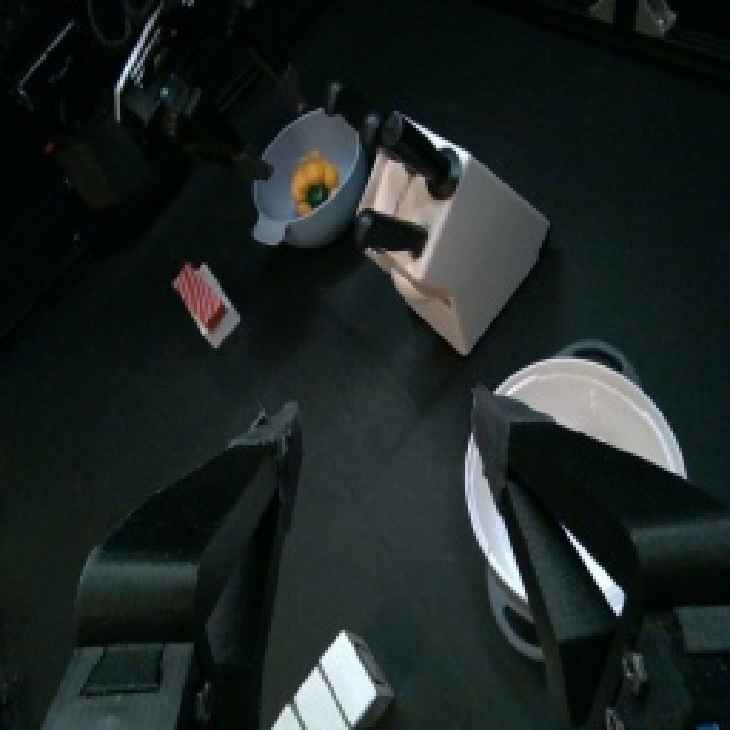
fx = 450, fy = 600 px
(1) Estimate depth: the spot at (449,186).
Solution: 269 millimeters.
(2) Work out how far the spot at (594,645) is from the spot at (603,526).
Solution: 25 millimeters.
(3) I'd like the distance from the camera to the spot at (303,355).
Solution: 418 millimeters.
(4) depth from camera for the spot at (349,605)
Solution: 310 millimeters.
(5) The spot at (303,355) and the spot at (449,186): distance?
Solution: 199 millimeters.
